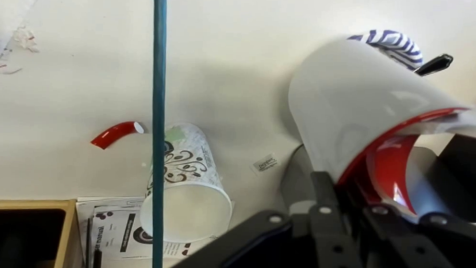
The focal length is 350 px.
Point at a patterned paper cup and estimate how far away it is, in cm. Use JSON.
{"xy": [197, 200], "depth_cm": 36.1}
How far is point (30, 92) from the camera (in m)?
0.34
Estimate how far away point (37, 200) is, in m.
0.43
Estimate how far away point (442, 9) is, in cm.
38.2
